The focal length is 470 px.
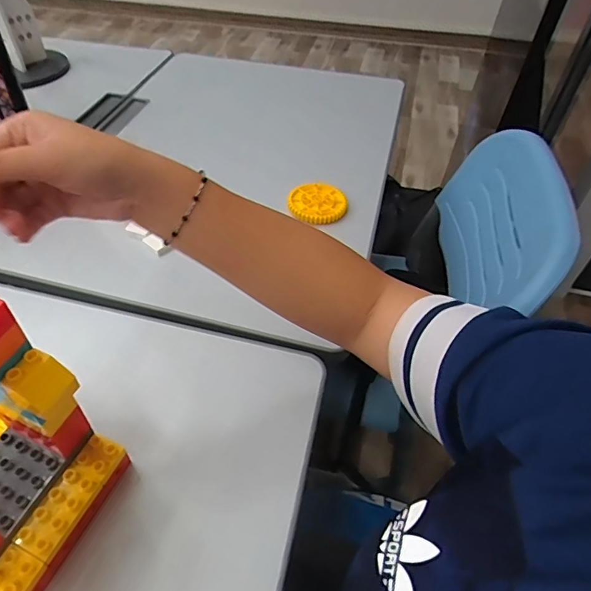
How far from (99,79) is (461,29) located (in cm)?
156.9

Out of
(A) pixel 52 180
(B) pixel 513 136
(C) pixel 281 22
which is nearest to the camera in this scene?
(A) pixel 52 180

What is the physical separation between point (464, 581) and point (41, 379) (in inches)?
10.64

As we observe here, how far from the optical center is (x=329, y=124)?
0.921 metres

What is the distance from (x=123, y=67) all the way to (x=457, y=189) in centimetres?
68.2

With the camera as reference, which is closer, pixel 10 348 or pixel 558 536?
pixel 558 536

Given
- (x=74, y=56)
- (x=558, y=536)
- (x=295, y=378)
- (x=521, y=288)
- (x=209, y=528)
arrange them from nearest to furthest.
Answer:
1. (x=558, y=536)
2. (x=209, y=528)
3. (x=295, y=378)
4. (x=521, y=288)
5. (x=74, y=56)

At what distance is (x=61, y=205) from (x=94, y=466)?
0.208m

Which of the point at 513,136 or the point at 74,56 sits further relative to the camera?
the point at 74,56

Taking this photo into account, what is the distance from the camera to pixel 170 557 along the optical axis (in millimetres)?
362

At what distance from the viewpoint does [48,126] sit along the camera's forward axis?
0.920 ft

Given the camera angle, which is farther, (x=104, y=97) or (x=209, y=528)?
(x=104, y=97)

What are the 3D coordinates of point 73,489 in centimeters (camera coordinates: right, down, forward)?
(-17.4, 15.2, 35.5)

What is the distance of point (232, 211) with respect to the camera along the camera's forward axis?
337mm

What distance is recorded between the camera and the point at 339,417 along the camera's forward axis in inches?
29.18

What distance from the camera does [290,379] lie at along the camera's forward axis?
1.496ft

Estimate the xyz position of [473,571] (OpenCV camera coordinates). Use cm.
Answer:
(8.1, 12.7, 22.4)

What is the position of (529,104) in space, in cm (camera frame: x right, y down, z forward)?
(48.8, -40.2, 102.4)

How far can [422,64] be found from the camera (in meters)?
2.228

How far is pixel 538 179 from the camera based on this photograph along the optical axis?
2.188 ft

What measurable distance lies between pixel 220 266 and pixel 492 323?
0.622 ft

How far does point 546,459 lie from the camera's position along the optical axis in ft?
0.766

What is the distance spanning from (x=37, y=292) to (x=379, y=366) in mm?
398
